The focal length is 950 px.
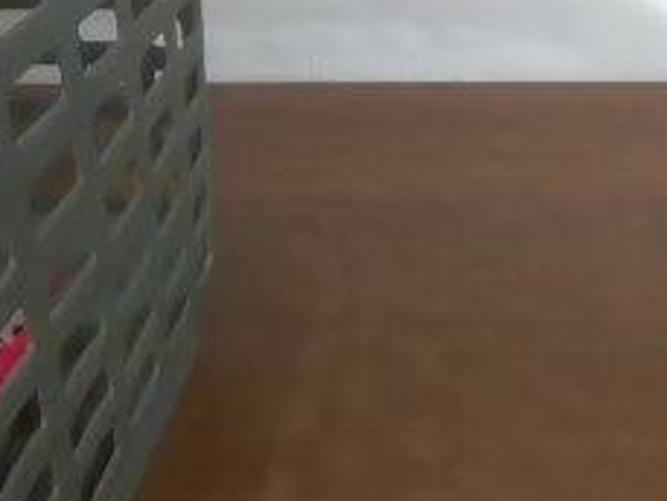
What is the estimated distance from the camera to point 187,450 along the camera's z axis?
1.188ft

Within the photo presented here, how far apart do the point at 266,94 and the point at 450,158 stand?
0.154m

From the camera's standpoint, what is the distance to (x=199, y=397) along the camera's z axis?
387 mm

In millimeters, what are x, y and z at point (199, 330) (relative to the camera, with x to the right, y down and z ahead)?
(-52, 31, 390)

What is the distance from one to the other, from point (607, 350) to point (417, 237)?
121 mm

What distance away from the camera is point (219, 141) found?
0.581m

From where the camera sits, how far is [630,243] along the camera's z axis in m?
0.444

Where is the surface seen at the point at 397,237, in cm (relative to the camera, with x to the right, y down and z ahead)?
(3.3, -0.7, 47.0)

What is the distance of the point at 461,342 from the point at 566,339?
4.4 cm

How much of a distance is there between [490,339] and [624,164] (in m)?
0.172

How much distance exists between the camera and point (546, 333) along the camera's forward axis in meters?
0.396

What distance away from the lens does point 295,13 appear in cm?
62.6

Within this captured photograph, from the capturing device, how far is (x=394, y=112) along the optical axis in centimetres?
59.1

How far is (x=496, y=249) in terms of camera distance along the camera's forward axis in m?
0.453

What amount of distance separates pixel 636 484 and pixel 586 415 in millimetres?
38

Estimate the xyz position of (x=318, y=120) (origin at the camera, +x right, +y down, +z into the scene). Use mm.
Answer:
(-8, -81, 592)

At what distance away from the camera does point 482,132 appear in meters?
0.558
